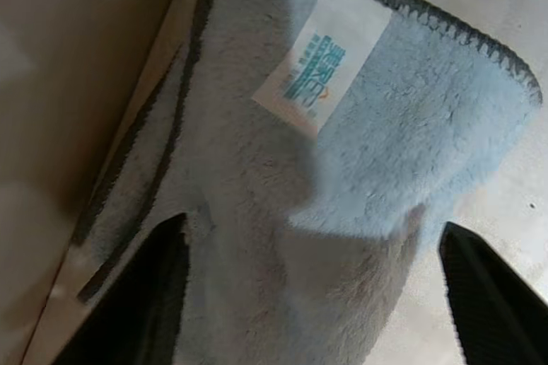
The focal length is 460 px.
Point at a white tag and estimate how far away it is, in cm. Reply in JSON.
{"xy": [302, 91], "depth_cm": 13.1}
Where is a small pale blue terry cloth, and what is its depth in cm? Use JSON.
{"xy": [317, 211], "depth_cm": 13.9}
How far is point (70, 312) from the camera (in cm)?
19.8
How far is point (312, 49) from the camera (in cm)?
12.7
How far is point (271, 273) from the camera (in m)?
0.15
